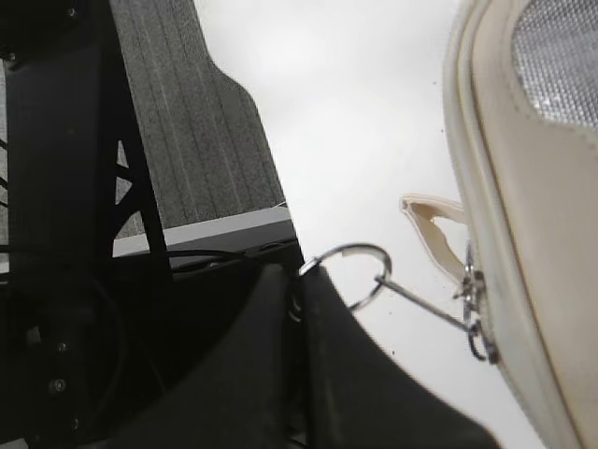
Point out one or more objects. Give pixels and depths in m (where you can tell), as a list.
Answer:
- silver ring (354, 273)
- cream strap (434, 225): 0.273 m
- bag (533, 243)
- white table (346, 112): 0.318 m
- zipper (478, 310)

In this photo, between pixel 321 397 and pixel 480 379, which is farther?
pixel 480 379

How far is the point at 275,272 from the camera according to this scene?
11.2cm

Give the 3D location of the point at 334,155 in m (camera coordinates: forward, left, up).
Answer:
(0.317, -0.023, 0.036)

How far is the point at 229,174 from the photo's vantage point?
4.552 ft

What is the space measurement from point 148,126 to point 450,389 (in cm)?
152.0

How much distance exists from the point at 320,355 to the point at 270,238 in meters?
0.75

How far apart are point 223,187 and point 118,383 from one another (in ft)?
3.51

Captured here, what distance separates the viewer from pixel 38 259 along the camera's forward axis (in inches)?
16.42

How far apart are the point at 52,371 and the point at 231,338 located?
31.1 centimetres

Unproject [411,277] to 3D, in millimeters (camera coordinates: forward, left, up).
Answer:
(276, -66, -42)

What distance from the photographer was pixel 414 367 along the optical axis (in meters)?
0.27

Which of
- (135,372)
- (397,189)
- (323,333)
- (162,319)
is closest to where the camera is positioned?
(323,333)

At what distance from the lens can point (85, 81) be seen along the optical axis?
16.55 inches

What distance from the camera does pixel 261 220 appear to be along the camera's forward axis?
0.91 m

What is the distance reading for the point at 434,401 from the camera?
0.212 feet

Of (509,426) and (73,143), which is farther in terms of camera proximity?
(73,143)

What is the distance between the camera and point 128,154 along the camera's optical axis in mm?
460
